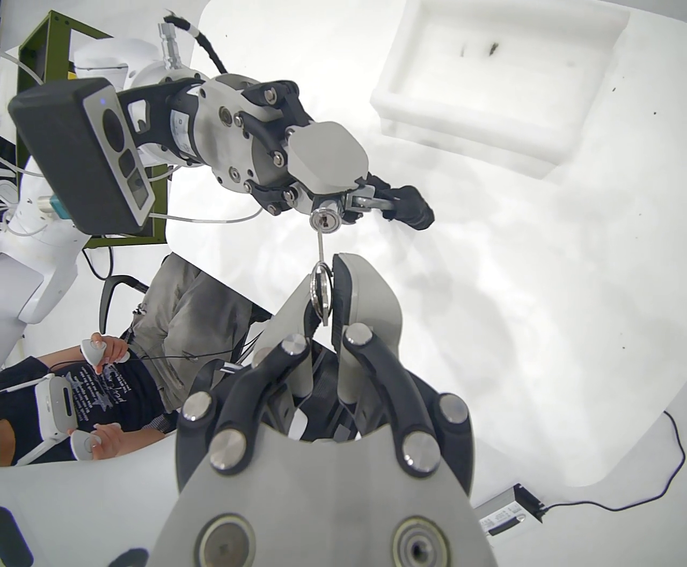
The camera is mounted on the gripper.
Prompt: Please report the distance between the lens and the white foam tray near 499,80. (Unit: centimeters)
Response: Its depth is about 30.8 centimeters.

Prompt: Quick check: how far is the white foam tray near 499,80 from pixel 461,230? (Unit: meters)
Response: My estimate is 0.195 meters.

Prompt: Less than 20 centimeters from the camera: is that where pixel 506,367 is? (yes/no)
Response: No

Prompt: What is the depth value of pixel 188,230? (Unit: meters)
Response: It's about 0.633 meters away.

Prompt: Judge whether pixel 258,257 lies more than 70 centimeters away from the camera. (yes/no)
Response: No

